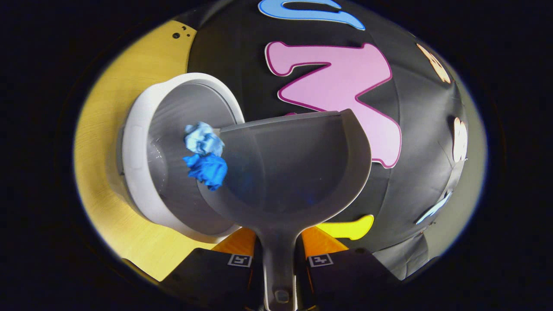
Query: Am I right that the surface at (377, 90) is closer to the camera than the dustpan at pixel (289, 172), or not?
Result: No.
Query: How far into the scene is the surface at (278, 188), counting from the camera? Give it in millimeters.
Result: 155 mm.
Query: The surface at (376, 209): more than 200 mm from the lens or not?
Result: Yes.
